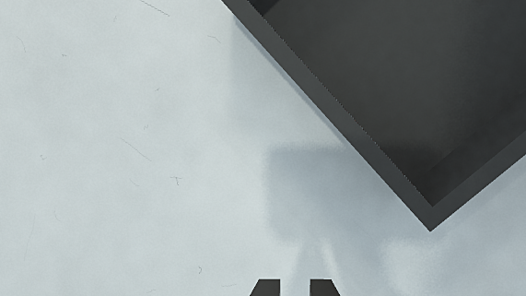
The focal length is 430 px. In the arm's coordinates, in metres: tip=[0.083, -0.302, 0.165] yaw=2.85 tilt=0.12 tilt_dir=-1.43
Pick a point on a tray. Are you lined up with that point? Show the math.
Tray: at (427, 62)
Going straight down, the gripper lands at: (307, 171)
Gap right in the image ≈ 0.048 m
Gap up in the image ≈ 0.046 m
Image right, in the arm's axes = (cos(yaw), sin(yaw)) = (cos(2.85), sin(2.85)) = (-0.958, 0.287)
Image up, in the arm's axes = (-sin(yaw), cos(yaw)) = (-0.287, -0.958)
Move = gap right × image right + gap up × image up = 0.048 × (-0.958, 0.287) + 0.046 × (-0.287, -0.958) = (-0.059, -0.030) m
Goal = tip + move = (0.083, -0.302) + (-0.059, -0.030) = (0.024, -0.332) m
Length of the move = √((-0.059)² + (-0.030)²) = 0.066 m
Lined up (within 0.02 m)? 0.066 ≥ 0.02, so no
